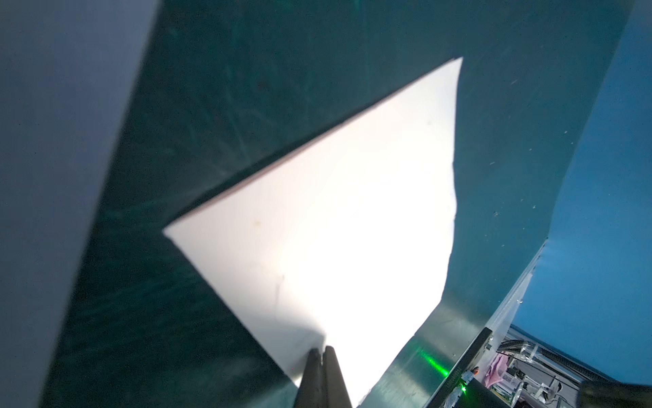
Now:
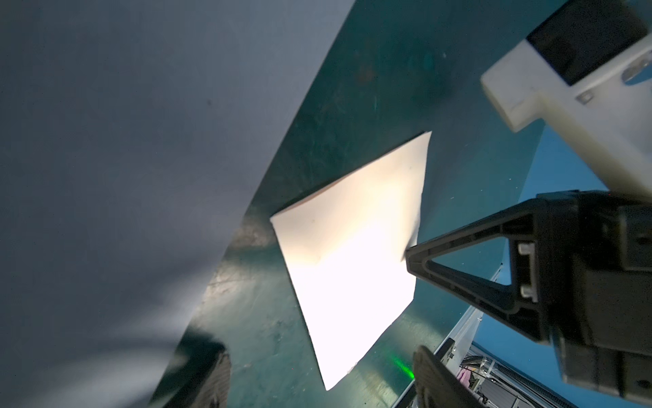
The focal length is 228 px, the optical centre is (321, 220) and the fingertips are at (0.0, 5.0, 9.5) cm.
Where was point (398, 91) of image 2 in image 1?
out of view
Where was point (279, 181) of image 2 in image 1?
[165, 156]
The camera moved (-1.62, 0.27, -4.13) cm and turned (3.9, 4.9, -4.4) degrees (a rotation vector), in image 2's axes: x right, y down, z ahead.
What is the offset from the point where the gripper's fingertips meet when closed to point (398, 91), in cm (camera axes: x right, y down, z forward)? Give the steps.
Match in image 1: out of view, so can't triangulate
Depth ≈ 10.3 cm
Right of the camera ≈ 3.5 cm
Down from the camera ≈ -5.5 cm
Offset = (right, down, depth) − fingertips = (3.5, -5.5, 10.3) − (0.0, 5.0, 9.5) = (3.5, -10.5, 0.8) cm
Between the fingers? no
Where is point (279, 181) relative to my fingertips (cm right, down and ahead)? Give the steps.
Match in image 1: (165, 156)
Lens distortion: small
Without the rotation = (165, 156) rotated by (-3.9, -4.9, 4.4) degrees = (143, 156)
Parallax in x = 143 − 279 = -136 px
Pixels from centre = 143 − 321 = -178 px
Depth = (focal length × move right − pixels from centre × move ahead) / parallax = (228 × (-1.62) − (-178) × (-4.13)) / (-136) = (-369.36 − 735.14) / (-136) = -1104.5 / (-136) = 8.1 cm
Right of the camera = (x − centre x) × depth / focal length = (279 − 321) × 8.1 / 228 = -1.5 cm
Down from the camera = (y − centre y) × depth / focal length = (181 − 220) × 8.1 / 228 = -1.4 cm
Offset = (right, down, depth) − fingertips = (-1.5, -1.4, 8.1) − (0.0, 5.0, 9.5) = (-1.5, -6.4, -1.4) cm
Between the fingers? no
